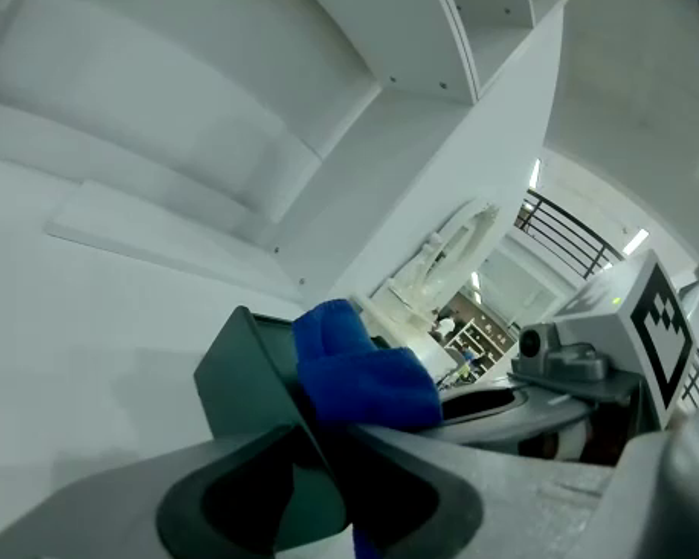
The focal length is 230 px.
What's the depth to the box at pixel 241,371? Around 12 centimetres.
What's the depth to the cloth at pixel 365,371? Around 10 centimetres.
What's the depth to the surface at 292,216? Around 54 centimetres.
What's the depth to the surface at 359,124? Around 50 centimetres.
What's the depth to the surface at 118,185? Around 26 centimetres.
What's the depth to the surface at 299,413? Around 11 centimetres.
